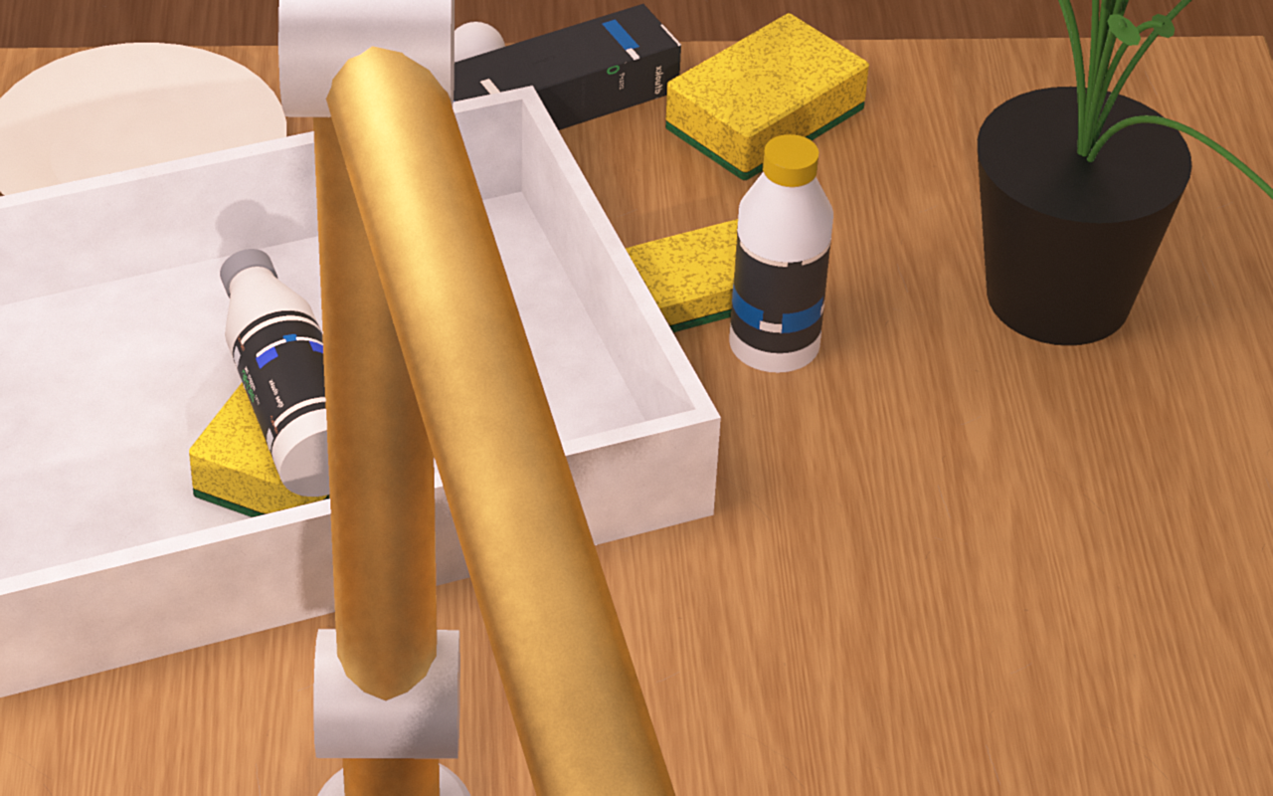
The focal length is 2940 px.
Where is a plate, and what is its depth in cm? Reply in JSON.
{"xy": [128, 112], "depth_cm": 184.5}
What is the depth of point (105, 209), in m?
1.696
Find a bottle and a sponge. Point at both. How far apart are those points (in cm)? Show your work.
Bottle: pixel (782, 260), depth ≈ 164.1 cm
Sponge: pixel (765, 94), depth ≈ 182.6 cm
Difference across the image ≈ 11.2 cm
Depth difference = 182.6 − 164.1 = 18.5 cm
Straight-line distance = √(difference across the image² + depth difference²) = √(11.2² + 18.5²) = 21.6 cm
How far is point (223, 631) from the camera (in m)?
1.535
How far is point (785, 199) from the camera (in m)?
1.624
